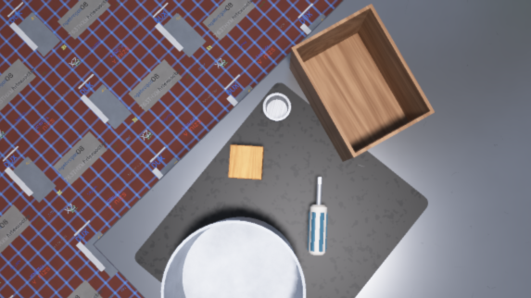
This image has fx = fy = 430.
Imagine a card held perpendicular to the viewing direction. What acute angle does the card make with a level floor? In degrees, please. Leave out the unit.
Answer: 5
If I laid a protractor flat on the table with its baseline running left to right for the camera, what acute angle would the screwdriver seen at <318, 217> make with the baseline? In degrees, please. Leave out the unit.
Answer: 87
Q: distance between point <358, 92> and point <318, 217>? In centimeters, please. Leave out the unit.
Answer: 19
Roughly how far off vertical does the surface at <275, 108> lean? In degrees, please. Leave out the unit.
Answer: 90
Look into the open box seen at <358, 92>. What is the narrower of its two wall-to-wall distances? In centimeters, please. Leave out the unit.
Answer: 11
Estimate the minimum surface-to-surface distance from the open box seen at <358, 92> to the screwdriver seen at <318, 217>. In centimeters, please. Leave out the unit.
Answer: 4
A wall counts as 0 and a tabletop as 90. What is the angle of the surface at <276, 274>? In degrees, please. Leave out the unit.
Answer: 90
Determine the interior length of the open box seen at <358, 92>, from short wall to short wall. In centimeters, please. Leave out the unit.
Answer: 15
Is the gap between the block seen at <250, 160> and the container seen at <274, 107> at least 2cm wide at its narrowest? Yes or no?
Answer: yes
